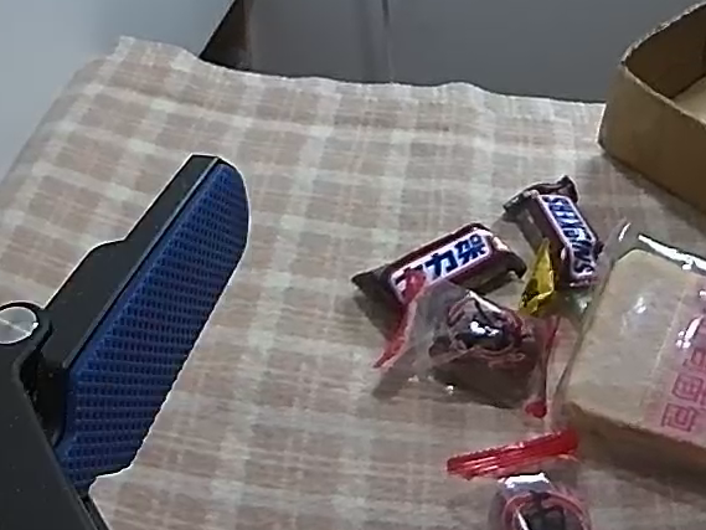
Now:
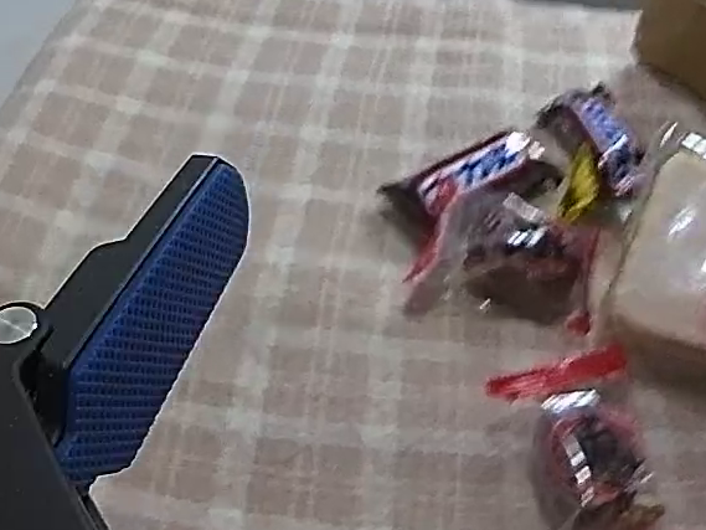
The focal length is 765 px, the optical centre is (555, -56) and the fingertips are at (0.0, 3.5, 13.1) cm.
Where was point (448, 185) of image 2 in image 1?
[417, 276]
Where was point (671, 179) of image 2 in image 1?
[626, 275]
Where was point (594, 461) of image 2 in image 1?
out of view
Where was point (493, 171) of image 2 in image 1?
[460, 263]
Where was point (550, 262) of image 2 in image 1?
[510, 351]
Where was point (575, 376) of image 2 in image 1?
[530, 457]
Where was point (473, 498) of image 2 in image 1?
out of view
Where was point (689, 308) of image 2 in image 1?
[638, 396]
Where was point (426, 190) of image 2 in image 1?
[397, 280]
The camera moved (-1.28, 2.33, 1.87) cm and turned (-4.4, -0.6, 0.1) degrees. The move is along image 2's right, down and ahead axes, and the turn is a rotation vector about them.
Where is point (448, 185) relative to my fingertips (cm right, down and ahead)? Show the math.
In image 1: (417, 276)
Lens distortion: too large to triangulate
Depth by eye ≈ 30.4 cm
Right of the camera ≈ -4.4 cm
Down from the camera ≈ 10.0 cm
From the fingertips = (right, down, depth) − fingertips = (-4.4, 10.0, 30.4) − (0.0, 3.5, 13.1) = (-4.4, 6.5, 17.3) cm
If I closed now, would that point be between the fingertips? no
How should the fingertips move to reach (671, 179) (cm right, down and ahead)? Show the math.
In image 1: (626, 275)
Lens distortion: significant, but it mostly cancels in the depth
Without the rotation = (626, 275) rotated by (4.4, 0.6, -0.1) degrees = (632, 208)
Parallax in x = 632 − 671 = -39 px
Pixels from centre = 632 − 555 = 77 px
Depth = (focal length × move right − pixels from centre × move ahead) / parallax = (765 × (-1.28) − 77 × 1.87) / (-39) = (-979.2 − 143.99) / (-39) = -1123.19 / (-39) = 28.8 cm
Right of the camera ≈ 4.6 cm
Down from the camera ≈ 9.2 cm
From the fingertips = (right, down, depth) − fingertips = (4.6, 9.2, 28.8) − (0.0, 3.5, 13.1) = (4.6, 5.7, 15.7) cm
If I closed now, would that point be between the fingertips? no
